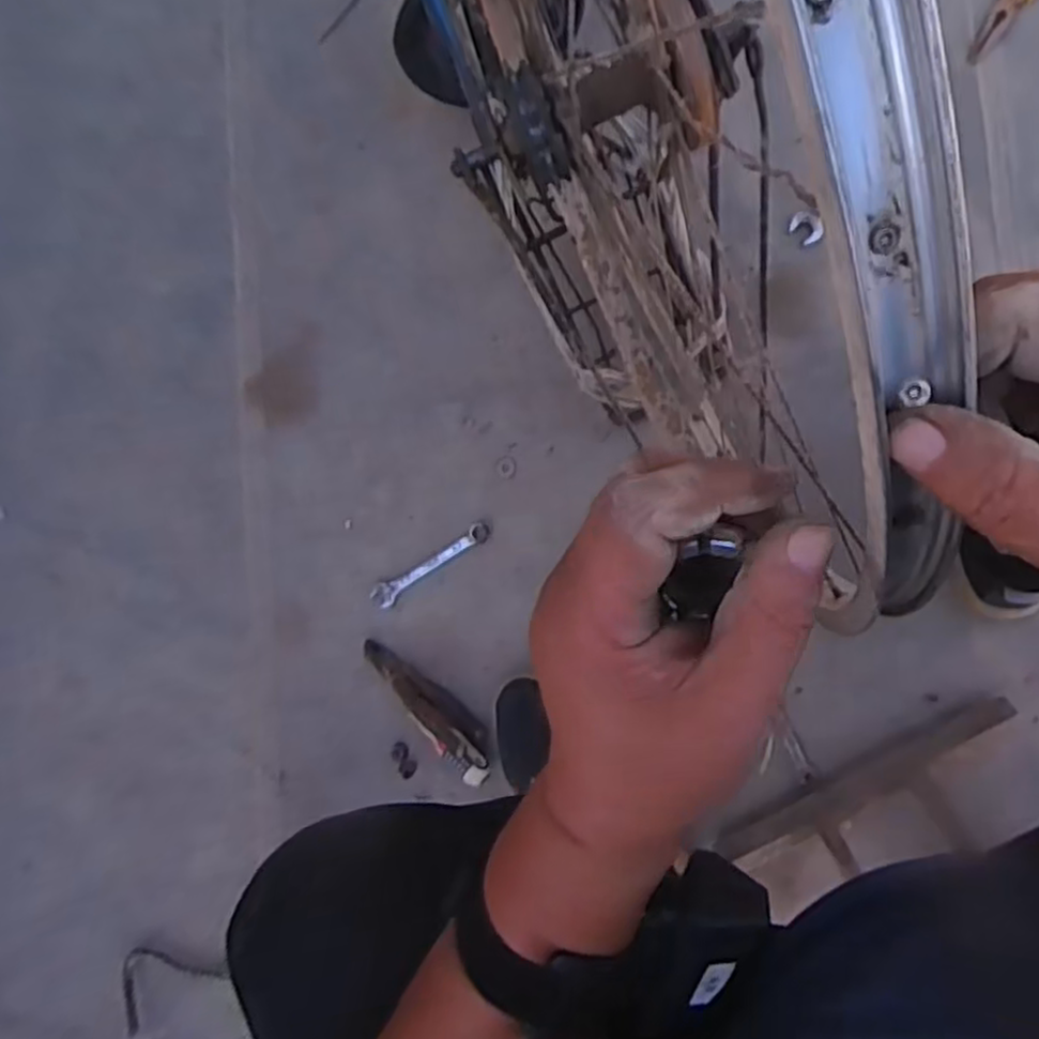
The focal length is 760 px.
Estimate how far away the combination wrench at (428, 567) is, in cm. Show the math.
Edge pixels: (374, 603), (488, 522)
Actual size parallel to the image plane: about 15.7 cm
Size in the image = sqrt((488 - 374)^2 + (603 - 522)^2) = 140 px
Distance from the camera = focal length * actual size / size in the image = 760 * 15.7 / 140 = 85.2 cm
